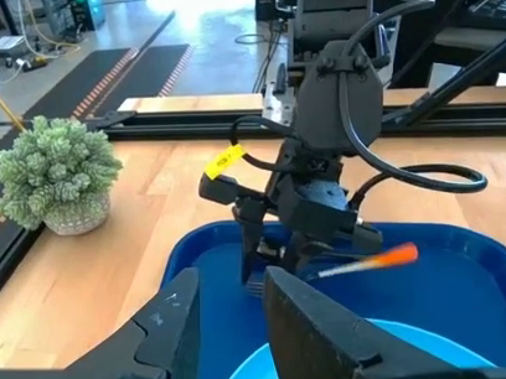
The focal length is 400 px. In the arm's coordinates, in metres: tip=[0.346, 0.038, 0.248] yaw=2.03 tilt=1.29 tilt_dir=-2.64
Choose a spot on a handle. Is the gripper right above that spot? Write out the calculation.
Handle: at (381, 259)
Where the gripper would land: below the image
Gap right in the image ~ 0.153 m
Gap up in the image ~ 0.237 m
Image right, in the arm's axes = (cos(yaw), sin(yaw)) = (cos(2.03), sin(2.03)) = (-0.443, 0.896)
Image up, in the arm's axes = (-sin(yaw), cos(yaw)) = (-0.896, -0.443)
Move = gap right * image right + gap up * image up = 0.153 * (-0.443, 0.896) + 0.237 * (-0.896, -0.443) = (-0.280, 0.032) m
Target = tip + move = (0.346, 0.038) + (-0.280, 0.032) = (0.066, 0.070) m
Length of the move = sqrt((-0.280)**2 + 0.032**2) = 0.282 m
Lined up (within 0.02 m)? 0.282 >= 0.02, so no
